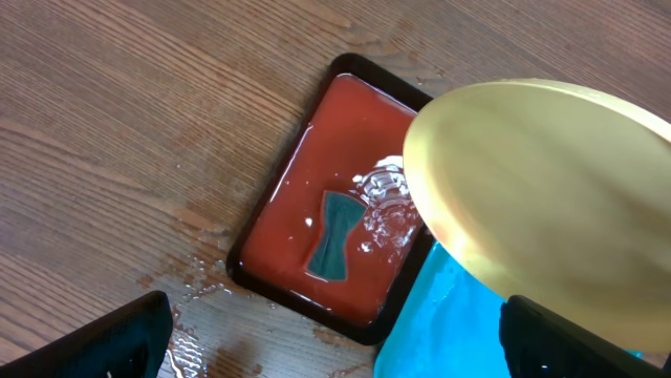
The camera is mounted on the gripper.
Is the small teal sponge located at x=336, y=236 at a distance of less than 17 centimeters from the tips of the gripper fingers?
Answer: No
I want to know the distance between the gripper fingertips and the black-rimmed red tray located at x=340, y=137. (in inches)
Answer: Approximately 12.4 inches
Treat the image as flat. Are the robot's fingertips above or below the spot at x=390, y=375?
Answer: Above
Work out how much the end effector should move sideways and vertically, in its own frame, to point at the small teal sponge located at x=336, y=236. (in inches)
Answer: Left by 0.1 inches and down by 5.8 inches
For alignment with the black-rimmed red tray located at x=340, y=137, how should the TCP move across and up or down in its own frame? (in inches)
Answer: Right by 0.1 inches and down by 1.8 inches
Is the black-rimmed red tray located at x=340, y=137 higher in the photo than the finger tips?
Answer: Yes
